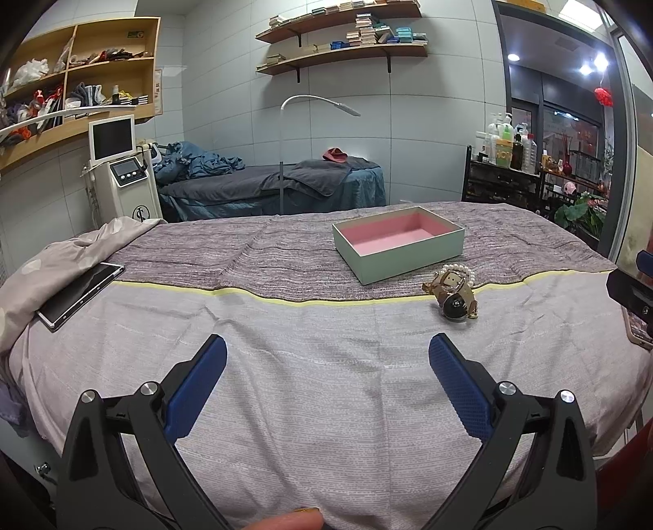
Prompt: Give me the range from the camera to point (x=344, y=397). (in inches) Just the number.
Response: 7.9

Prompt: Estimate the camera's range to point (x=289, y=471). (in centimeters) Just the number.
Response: 13.9

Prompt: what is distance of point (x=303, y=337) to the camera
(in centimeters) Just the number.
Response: 26.7

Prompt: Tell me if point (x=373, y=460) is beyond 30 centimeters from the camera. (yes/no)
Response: no

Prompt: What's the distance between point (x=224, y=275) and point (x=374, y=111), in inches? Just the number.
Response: 57.8

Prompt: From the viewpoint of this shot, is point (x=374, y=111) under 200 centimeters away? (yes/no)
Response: yes

